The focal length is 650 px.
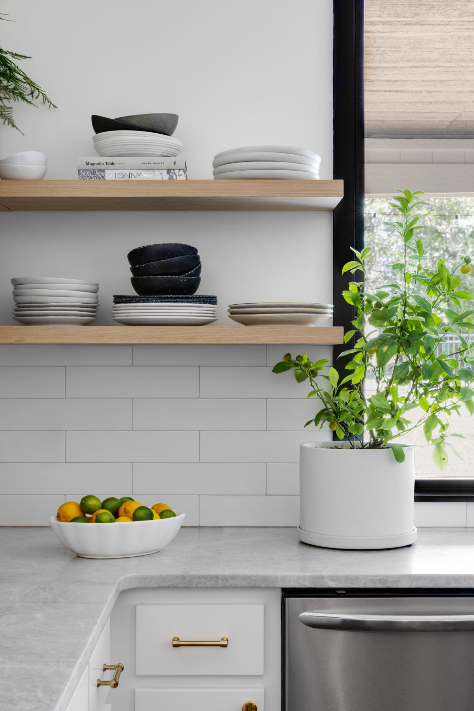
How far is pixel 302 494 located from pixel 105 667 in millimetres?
672

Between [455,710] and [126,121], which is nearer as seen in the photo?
[455,710]

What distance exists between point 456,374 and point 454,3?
1.24 meters

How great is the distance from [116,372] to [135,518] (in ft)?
1.75

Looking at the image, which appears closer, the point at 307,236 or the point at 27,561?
the point at 27,561

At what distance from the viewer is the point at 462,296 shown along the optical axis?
1.62 m

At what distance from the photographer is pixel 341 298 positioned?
1953 millimetres

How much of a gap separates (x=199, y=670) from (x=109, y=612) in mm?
287

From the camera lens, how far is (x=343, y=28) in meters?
1.97

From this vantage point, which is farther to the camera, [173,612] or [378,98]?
[378,98]

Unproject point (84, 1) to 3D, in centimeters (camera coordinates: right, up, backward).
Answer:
(-47, 109, -199)

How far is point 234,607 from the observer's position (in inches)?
56.8

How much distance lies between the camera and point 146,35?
6.51 ft

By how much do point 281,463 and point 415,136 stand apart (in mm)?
1115

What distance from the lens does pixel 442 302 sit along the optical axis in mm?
1804

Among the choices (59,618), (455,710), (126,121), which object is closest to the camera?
(59,618)

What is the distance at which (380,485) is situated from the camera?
163 centimetres

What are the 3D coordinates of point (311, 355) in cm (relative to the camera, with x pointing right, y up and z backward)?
(23, 0, -197)

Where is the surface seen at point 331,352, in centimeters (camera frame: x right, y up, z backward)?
(29, 1, -197)

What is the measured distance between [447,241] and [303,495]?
0.95 meters

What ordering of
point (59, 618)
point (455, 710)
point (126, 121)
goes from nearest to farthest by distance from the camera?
point (59, 618) < point (455, 710) < point (126, 121)

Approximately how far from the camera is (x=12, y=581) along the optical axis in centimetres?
140

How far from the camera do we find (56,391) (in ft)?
6.44
